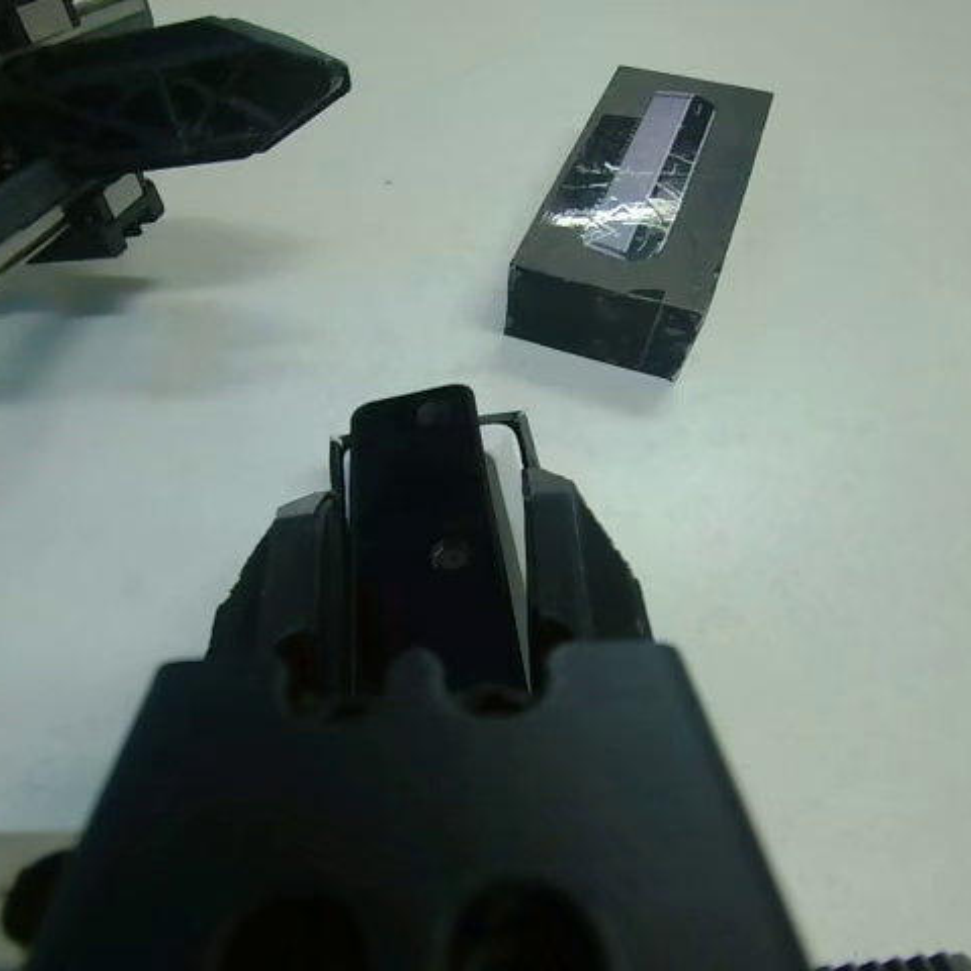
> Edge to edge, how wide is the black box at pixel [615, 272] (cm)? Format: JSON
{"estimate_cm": 5.3}
